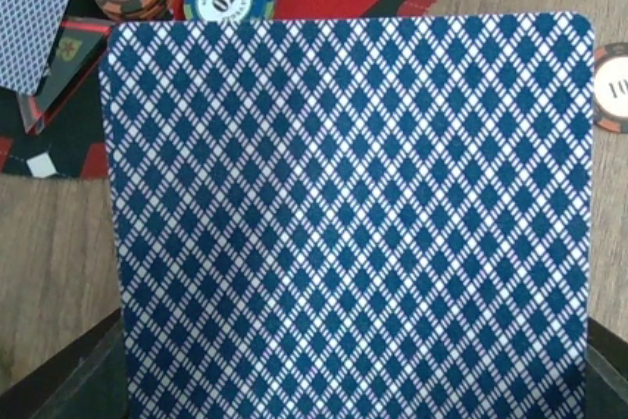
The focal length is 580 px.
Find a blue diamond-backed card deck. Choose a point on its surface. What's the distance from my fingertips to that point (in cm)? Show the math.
Where the fingertips would meet: at (348, 335), depth ≈ 9.5 cm
Blue diamond-backed card deck: at (353, 197), depth ≈ 7.2 cm
Forward = object depth - fingertip depth = 7.2 - 9.5 = -2.3 cm
Right of the fingertips ≈ 0.1 cm
Down from the fingertips ≈ -2.6 cm
Distance = √(forward² + right² + down²) = √((-2.3)² + 0.1² + (-2.6)²) = 3.5 cm
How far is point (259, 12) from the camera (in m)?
0.26
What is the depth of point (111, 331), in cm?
7.6
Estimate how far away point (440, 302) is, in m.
0.07
